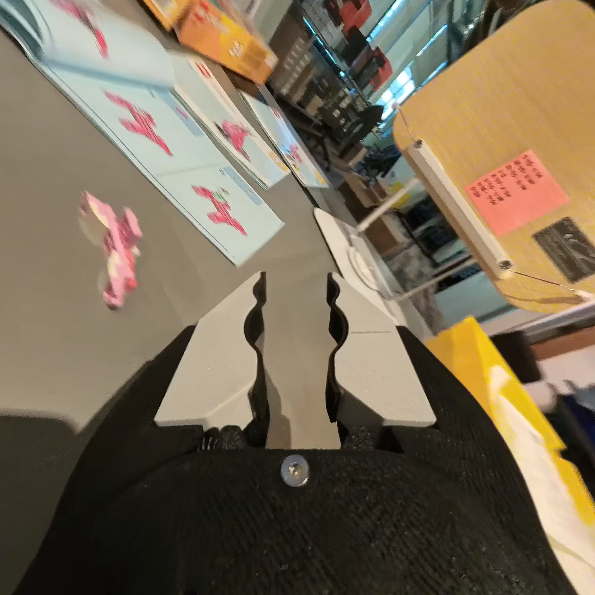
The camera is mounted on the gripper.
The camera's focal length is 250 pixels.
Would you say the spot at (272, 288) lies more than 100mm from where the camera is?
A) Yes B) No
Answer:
A)
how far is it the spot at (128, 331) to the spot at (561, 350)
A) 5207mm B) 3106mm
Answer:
B)
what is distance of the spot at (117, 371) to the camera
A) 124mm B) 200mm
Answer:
A)
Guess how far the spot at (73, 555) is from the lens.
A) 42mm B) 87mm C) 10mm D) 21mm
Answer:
A)
